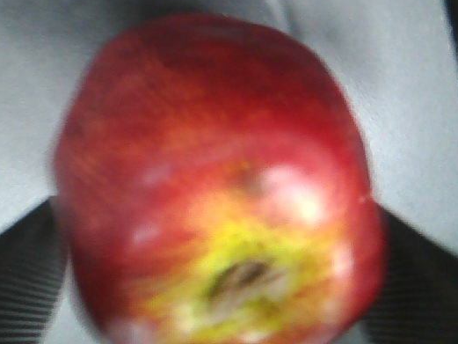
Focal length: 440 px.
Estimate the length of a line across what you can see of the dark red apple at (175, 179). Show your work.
Real size ≈ 6.5 cm
Endpoints: (56, 179), (368, 179)
Size in pixels = 368 − 56 = 312 px
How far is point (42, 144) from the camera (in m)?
0.14
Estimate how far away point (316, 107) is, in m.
0.08
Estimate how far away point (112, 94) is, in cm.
8.7
